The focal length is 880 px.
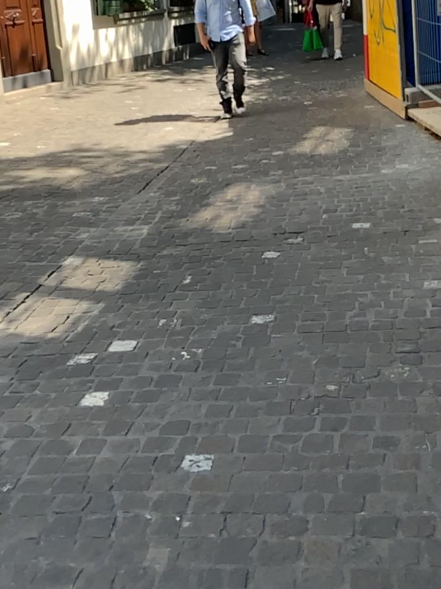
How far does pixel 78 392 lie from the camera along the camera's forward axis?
318cm

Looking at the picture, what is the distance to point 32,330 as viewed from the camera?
3.82 metres

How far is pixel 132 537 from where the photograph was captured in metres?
2.34

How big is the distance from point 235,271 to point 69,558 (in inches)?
84.4

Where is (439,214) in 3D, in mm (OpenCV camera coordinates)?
(1212, -443, 4795)

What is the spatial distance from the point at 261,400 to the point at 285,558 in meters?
0.83

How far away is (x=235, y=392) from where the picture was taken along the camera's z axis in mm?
3042

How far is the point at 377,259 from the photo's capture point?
4.19 meters

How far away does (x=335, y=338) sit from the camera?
337 cm

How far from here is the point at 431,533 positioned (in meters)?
2.21

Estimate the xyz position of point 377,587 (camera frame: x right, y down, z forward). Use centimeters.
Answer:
(36, 66, 205)

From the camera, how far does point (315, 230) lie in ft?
15.6

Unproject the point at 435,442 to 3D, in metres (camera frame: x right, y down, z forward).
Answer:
(0.63, 0.43, 2.60)

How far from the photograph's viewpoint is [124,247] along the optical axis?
4857 mm
